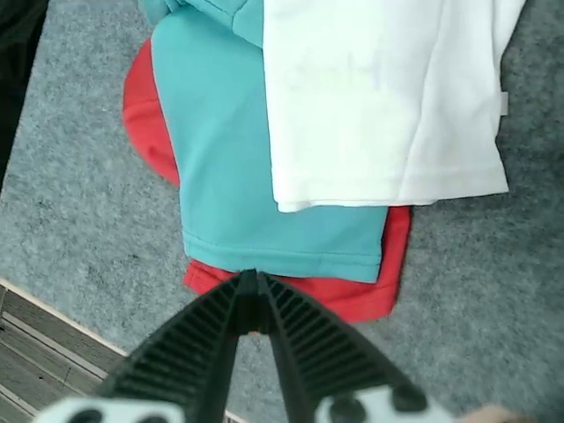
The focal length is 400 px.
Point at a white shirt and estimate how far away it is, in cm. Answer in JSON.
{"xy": [380, 97], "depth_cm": 20.5}
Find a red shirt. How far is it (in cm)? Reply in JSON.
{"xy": [150, 114], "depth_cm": 28.9}
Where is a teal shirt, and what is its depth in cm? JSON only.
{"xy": [229, 159], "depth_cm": 23.2}
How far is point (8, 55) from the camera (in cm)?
43.7
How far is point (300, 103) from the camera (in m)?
0.205
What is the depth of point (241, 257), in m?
0.258
